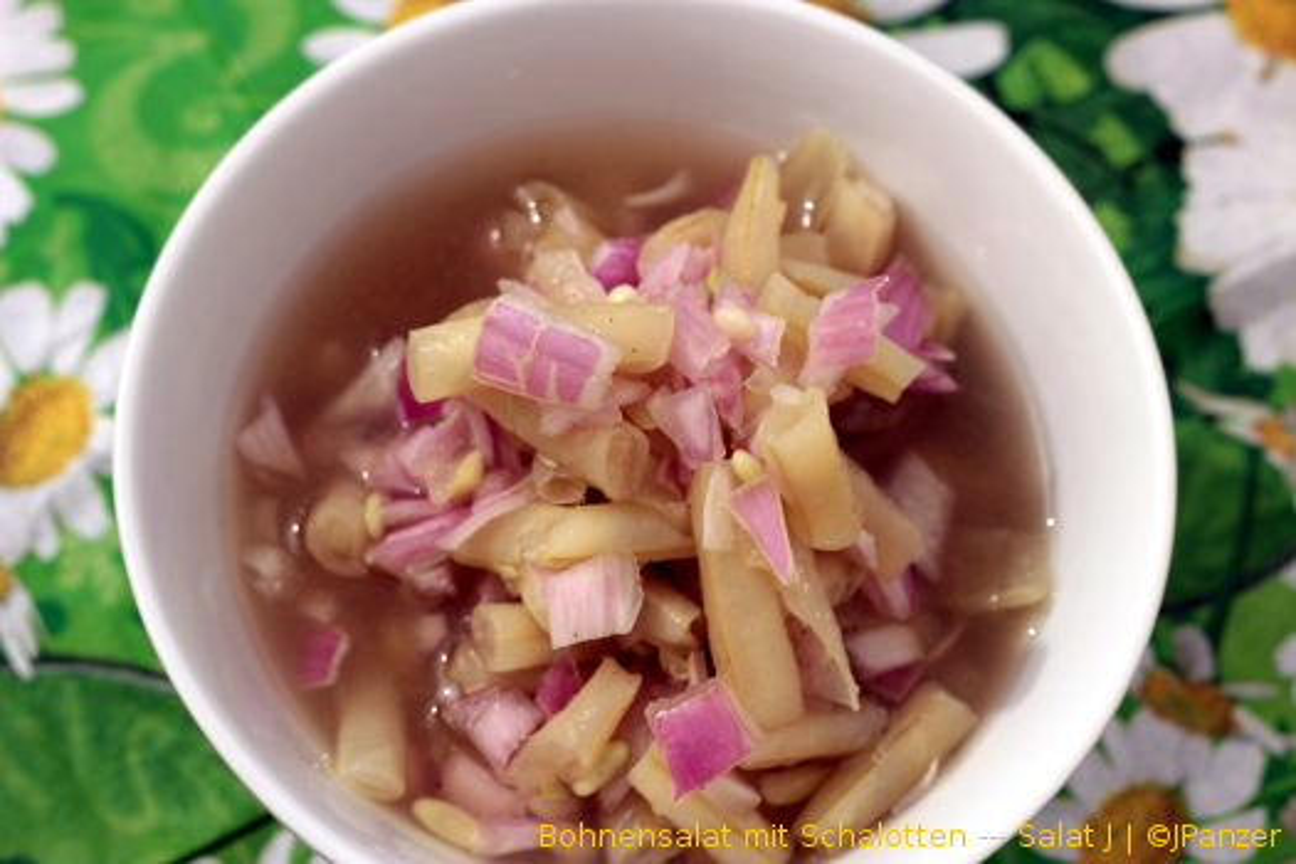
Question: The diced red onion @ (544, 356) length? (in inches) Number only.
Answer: 0.6

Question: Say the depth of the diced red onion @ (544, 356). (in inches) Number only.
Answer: 7.5

